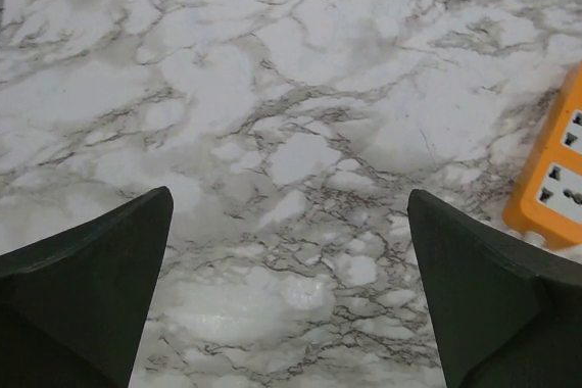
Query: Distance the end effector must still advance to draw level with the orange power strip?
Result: Roughly 9.2 centimeters ahead of the tips.
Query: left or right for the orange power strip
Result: Right, no doubt.
